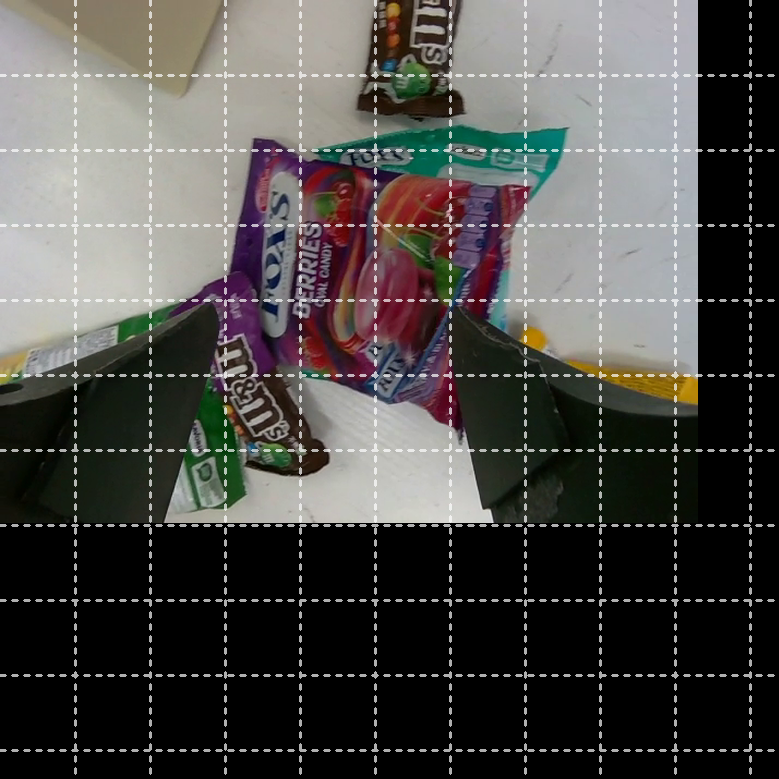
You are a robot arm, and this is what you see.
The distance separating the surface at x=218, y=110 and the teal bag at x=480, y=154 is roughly 16.2 centimetres.
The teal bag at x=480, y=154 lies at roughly 23.8 centimetres from the camera.
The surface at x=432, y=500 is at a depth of 28.4 centimetres.
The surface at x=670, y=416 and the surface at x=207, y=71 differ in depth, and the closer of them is the surface at x=670, y=416.
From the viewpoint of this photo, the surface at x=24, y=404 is 6.3 centimetres away.
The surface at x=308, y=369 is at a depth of 25.4 centimetres.
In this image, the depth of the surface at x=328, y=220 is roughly 22.3 centimetres.
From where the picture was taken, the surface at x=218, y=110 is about 26.8 centimetres away.
